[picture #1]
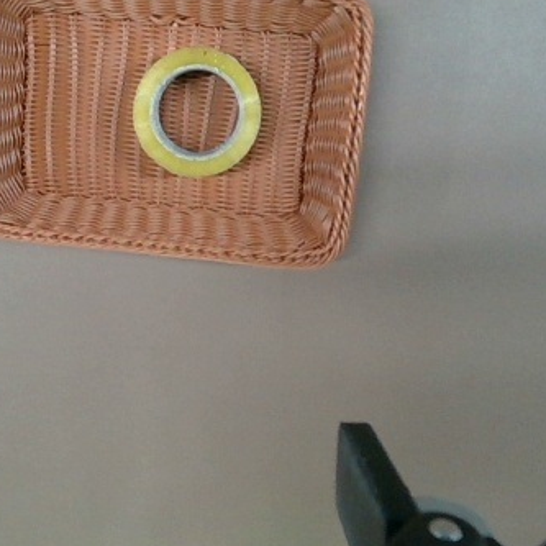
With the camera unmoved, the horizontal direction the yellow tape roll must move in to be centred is right.
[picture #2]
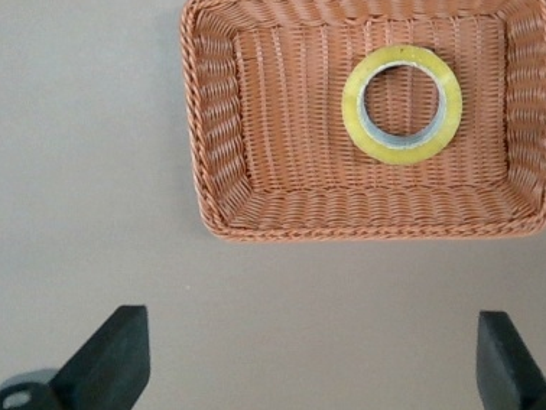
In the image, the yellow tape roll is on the right.
